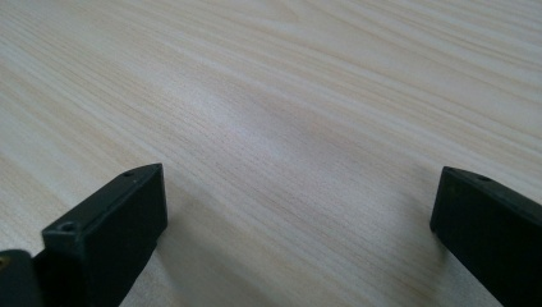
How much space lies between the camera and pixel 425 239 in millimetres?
95

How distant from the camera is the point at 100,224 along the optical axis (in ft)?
0.176

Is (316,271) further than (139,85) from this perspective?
No

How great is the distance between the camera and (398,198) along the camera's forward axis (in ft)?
0.333

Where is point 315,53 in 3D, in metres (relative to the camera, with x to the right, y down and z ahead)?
(0.022, -0.048, 0.134)

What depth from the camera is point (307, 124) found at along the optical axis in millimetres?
116

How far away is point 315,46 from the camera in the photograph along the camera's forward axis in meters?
0.136

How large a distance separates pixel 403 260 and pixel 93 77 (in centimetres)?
14.8

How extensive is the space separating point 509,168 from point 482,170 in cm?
1.1

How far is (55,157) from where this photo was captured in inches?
4.26

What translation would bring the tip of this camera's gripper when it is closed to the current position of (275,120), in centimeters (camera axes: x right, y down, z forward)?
(-0.7, -2.0, 0.4)

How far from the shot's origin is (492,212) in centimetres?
6.2

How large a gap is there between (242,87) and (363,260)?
0.085 metres

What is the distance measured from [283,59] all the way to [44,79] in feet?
0.362

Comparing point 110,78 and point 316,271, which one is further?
point 110,78

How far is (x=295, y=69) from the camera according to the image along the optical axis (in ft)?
0.424

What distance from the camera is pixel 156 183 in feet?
0.243

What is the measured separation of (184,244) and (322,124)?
0.230ft

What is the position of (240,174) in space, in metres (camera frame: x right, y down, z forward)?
(-0.011, 0.008, 0.106)

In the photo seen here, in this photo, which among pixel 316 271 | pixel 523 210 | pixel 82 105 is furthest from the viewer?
pixel 82 105

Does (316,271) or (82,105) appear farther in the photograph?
(82,105)

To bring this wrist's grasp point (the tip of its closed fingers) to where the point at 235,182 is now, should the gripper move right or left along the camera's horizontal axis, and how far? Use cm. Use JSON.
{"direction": "left", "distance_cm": 2.2}

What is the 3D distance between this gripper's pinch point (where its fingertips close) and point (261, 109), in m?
0.029

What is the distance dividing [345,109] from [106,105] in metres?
0.103

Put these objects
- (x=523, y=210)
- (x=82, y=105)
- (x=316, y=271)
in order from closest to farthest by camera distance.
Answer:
(x=523, y=210) → (x=316, y=271) → (x=82, y=105)

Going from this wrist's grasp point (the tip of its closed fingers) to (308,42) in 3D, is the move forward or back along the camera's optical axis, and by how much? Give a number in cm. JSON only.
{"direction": "forward", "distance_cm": 2.5}

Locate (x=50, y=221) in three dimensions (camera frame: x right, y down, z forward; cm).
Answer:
(-7.6, 2.4, 9.5)
